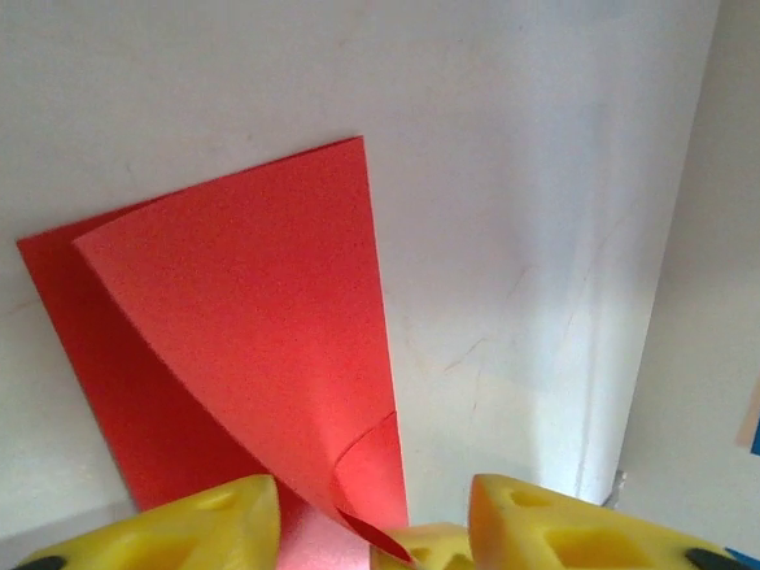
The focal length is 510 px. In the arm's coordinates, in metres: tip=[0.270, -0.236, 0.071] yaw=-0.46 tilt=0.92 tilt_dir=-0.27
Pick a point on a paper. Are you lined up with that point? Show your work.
Paper: pixel (215, 310)
Spot straight below the gripper: (195, 413)
Offset right in the picture ≈ 0.009 m
Offset up in the picture ≈ 0.025 m
Picture right, in the arm's axes = (cos(yaw), sin(yaw)) = (cos(-0.46), sin(-0.46)) = (0.896, -0.444)
Picture up, in the arm's axes = (-sin(yaw), cos(yaw)) = (0.444, 0.896)
Move = offset right × picture right + offset up × picture up = 0.009 × (0.896, -0.444) + 0.025 × (0.444, 0.896) = (0.019, 0.018) m
Target = tip + move = (0.270, -0.236) + (0.019, 0.018) = (0.289, -0.218) m
Distance to move = √(0.019² + 0.018²) = 0.026 m
Lined up (within 0.02 m)? 0.026 ≥ 0.02, so no
